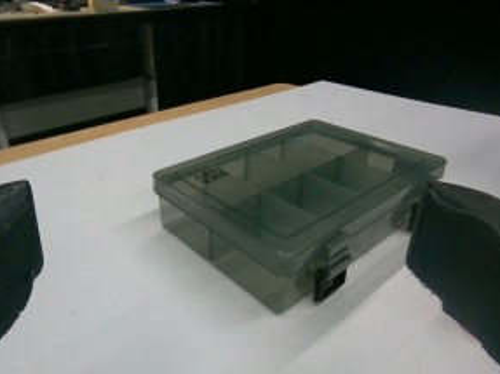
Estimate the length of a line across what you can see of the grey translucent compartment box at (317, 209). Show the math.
Actual span ≈ 20.7 cm
Edge pixels: (194, 250), (444, 168)
Span in pixels = √((444 - 194)² + (250 - 168)²) = 263 px
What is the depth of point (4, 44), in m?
1.388
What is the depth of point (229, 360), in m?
0.199
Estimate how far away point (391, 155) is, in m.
0.326
